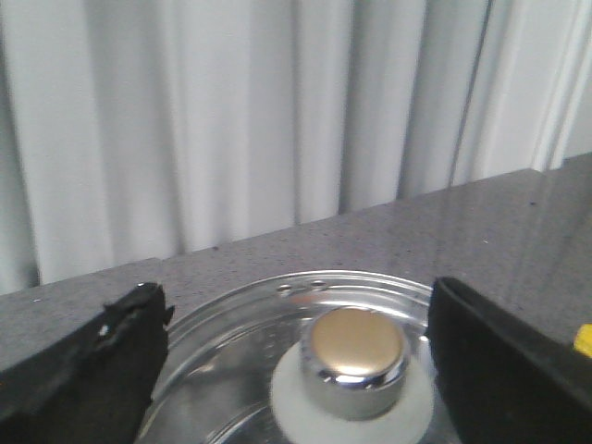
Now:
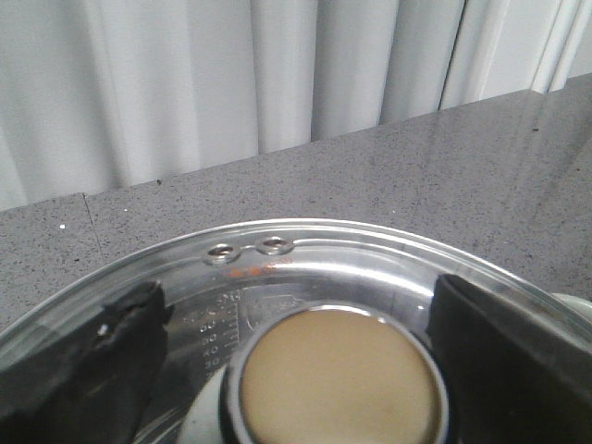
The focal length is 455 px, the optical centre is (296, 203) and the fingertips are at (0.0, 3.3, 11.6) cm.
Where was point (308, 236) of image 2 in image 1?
[338, 283]
